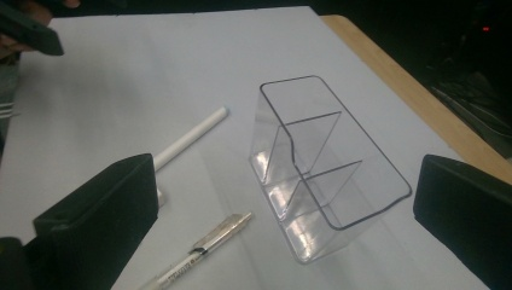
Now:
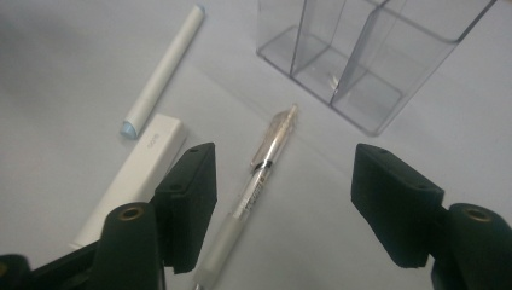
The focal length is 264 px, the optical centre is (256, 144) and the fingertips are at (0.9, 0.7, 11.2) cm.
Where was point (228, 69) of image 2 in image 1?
[221, 163]
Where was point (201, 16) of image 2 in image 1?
[223, 115]
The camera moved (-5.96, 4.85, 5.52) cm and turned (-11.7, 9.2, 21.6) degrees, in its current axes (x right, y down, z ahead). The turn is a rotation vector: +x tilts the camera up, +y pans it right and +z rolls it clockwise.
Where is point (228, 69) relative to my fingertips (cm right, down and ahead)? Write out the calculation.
Match in image 1: (221, 163)
Lens distortion: small
Corrected for the turn = (221, 163) rotated by (11.7, -9.2, -21.6) degrees = (177, 130)
Parallax in y = 130 − 69 = 61 px
Pixels from centre = 130 − 144 = -14 px
Depth = (focal length × move down − pixels from centre × move ahead) / parallax = (264 × 4.85 − (-14) × 5.52) / 61 = (1280.4 − (-77.28)) / 61 = 1357.68 / 61 = 22.3 cm
Right of the camera = (x − centre x) × depth / focal length = (228 − 256) × 22.3 / 264 = -2.4 cm
Down from the camera = (y − centre y) × depth / focal length = (69 − 144) × 22.3 / 264 = -6.3 cm
Offset = (right, down, depth) − fingertips = (-2.4, -6.3, 22.3) − (0.9, 0.7, 11.2) = (-3.3, -7.0, 11.1) cm
Would closing now pinch that exact spot? no
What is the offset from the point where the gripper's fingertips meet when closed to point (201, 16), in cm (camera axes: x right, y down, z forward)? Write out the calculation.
Match in image 1: (223, 115)
Lens distortion: small
Corrected for the turn = (223, 115) rotated by (11.7, -9.2, -21.6) degrees = (158, 81)
Parallax in y = 81 − 16 = 65 px
Pixels from centre = 81 − 144 = -63 px
Depth = (focal length × move down − pixels from centre × move ahead) / parallax = (264 × 4.85 − (-63) × 5.52) / 65 = (1280.4 − (-347.76)) / 65 = 1628.16 / 65 = 25.0 cm
Right of the camera = (x − centre x) × depth / focal length = (201 − 256) × 25.0 / 264 = -5.2 cm
Down from the camera = (y − centre y) × depth / focal length = (16 − 144) × 25.0 / 264 = -12.1 cm
Offset = (right, down, depth) − fingertips = (-5.2, -12.1, 25.0) − (0.9, 0.7, 11.2) = (-6.1, -12.8, 13.8) cm
Would closing now pinch that exact spot? no
